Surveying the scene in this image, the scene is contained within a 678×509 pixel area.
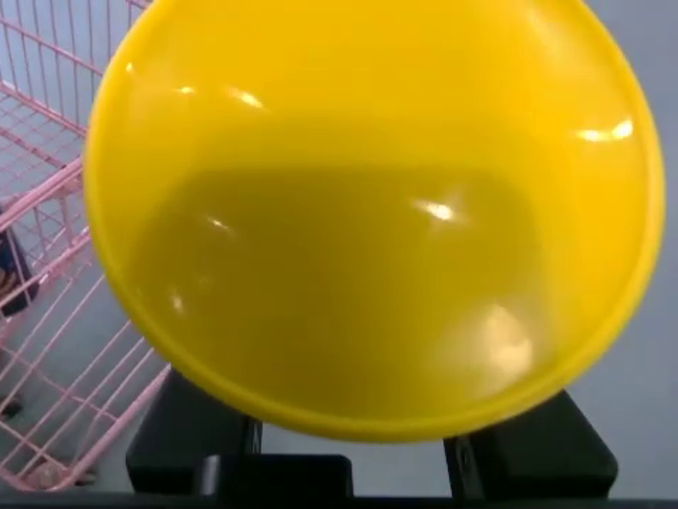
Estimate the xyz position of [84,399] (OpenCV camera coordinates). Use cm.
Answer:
(-48.6, 27.6, 83.7)

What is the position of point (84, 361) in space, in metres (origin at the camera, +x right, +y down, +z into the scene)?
(-0.511, 0.214, 0.881)

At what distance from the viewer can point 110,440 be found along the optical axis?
0.810m

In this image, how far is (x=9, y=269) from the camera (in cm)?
37.8

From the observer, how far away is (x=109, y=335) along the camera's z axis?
916 mm

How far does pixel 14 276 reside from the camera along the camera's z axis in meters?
0.390

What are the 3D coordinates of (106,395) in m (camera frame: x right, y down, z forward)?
(-0.451, 0.273, 0.854)

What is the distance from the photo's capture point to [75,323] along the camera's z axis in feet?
2.992

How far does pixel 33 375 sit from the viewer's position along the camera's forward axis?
2.743ft

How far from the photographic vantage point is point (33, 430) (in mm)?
783

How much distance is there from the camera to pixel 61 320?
90.9 centimetres

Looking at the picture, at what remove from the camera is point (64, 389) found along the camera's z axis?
0.840 metres
